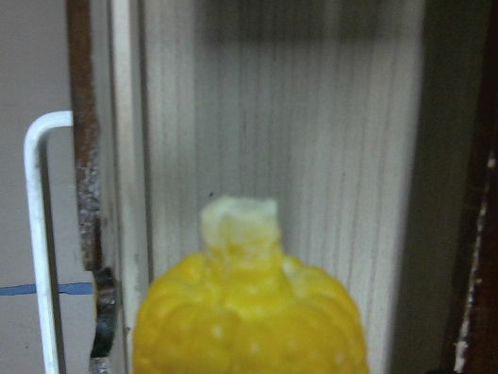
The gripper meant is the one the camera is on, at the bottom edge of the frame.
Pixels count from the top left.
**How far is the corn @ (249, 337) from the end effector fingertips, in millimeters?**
64 mm

